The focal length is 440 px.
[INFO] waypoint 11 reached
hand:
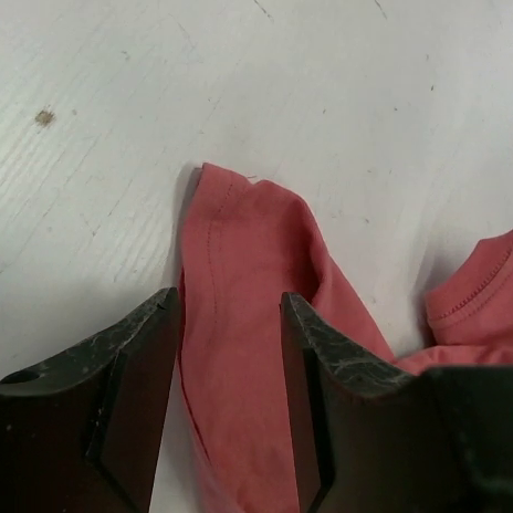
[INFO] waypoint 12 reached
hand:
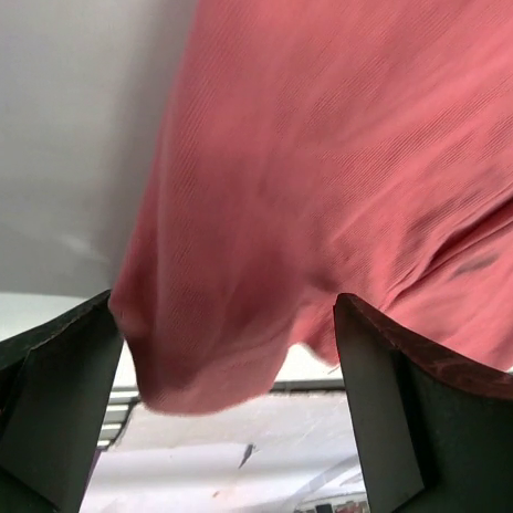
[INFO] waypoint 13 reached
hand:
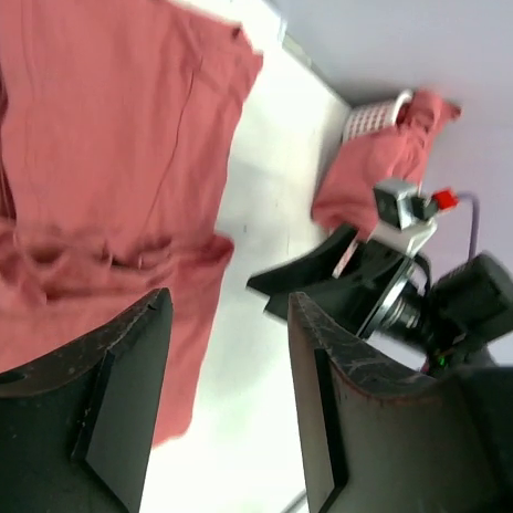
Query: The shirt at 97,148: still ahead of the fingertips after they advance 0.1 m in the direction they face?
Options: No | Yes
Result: Yes
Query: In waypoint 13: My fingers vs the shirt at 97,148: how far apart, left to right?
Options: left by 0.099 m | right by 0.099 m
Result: left by 0.099 m
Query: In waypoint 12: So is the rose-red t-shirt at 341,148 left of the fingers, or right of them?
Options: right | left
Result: right
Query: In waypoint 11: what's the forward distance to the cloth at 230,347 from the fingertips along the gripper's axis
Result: 0.006 m
